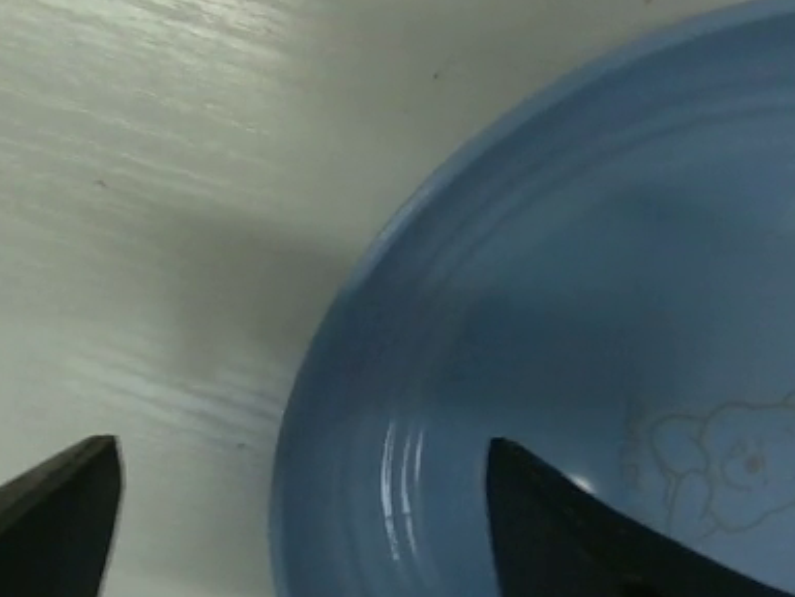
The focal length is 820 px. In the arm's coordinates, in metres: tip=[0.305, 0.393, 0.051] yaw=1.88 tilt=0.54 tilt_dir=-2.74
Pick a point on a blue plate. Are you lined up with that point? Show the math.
Blue plate: pixel (688, 278)
Where the gripper would land: (304, 435)
Gap right in the image ≈ 0.077 m
Gap up in the image ≈ 0.027 m
Image right, in the arm's axes = (cos(yaw), sin(yaw)) = (cos(1.88), sin(1.88)) = (-0.304, 0.953)
Image up, in the arm's axes = (-sin(yaw), cos(yaw)) = (-0.953, -0.304)
Move = gap right * image right + gap up * image up = 0.077 * (-0.304, 0.953) + 0.027 * (-0.953, -0.304) = (-0.049, 0.065) m
Target = tip + move = (0.305, 0.393) + (-0.049, 0.065) = (0.256, 0.458) m
Distance to move = sqrt((-0.049)^2 + 0.065^2) = 0.081 m
Lined up (within 0.02 m)? 0.081 >= 0.02, so no
